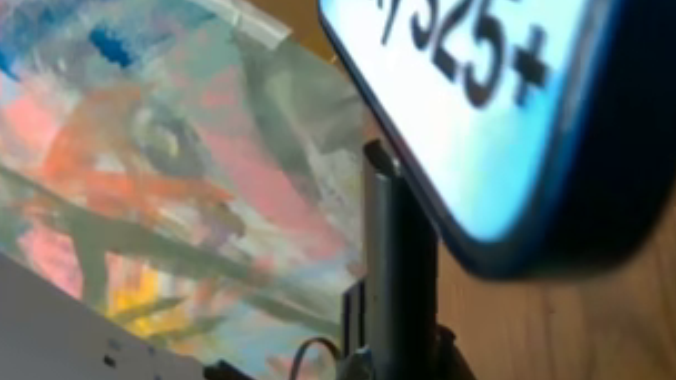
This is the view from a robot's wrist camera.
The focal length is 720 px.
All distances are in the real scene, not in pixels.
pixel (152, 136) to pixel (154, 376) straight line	67.8 cm
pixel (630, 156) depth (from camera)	3.8 cm
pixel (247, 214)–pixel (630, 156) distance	108.6 cm
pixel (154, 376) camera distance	37.9 cm
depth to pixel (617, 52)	3.6 cm
